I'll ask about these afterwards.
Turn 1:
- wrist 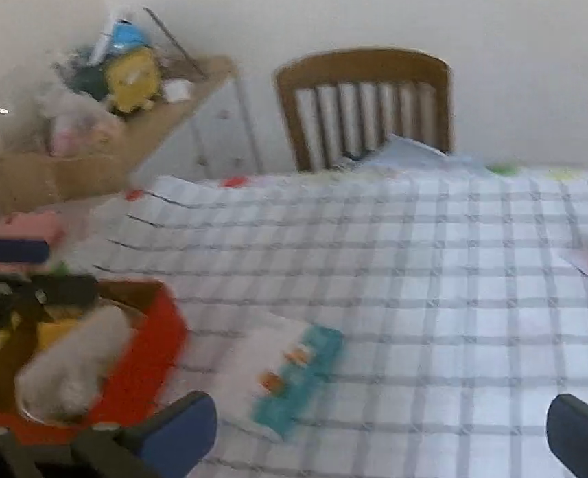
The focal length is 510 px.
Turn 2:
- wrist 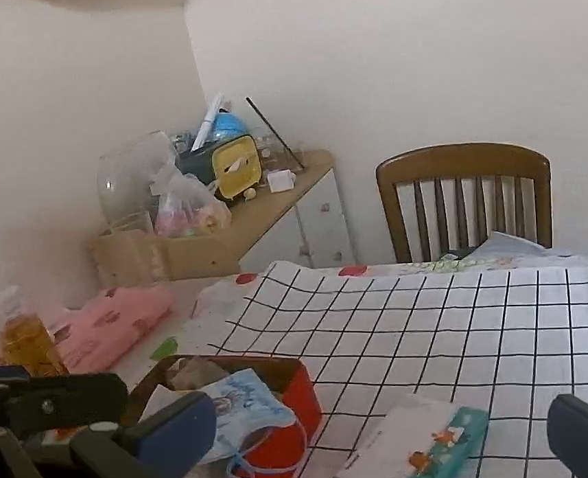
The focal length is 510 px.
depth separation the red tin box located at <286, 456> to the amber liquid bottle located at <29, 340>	5 inches.
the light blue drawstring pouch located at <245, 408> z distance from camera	16 inches.
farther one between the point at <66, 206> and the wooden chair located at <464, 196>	The wooden chair located at <464, 196>.
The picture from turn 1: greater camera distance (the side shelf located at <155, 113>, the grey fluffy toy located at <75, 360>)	The side shelf.
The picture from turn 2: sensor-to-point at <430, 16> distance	45 inches.
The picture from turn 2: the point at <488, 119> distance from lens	47 inches.
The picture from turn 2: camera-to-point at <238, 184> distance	48 inches.
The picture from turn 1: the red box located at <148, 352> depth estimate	17 inches.
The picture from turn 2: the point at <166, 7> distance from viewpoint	52 inches.
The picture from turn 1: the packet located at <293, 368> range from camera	16 inches.
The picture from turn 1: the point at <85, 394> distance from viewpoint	15 inches.
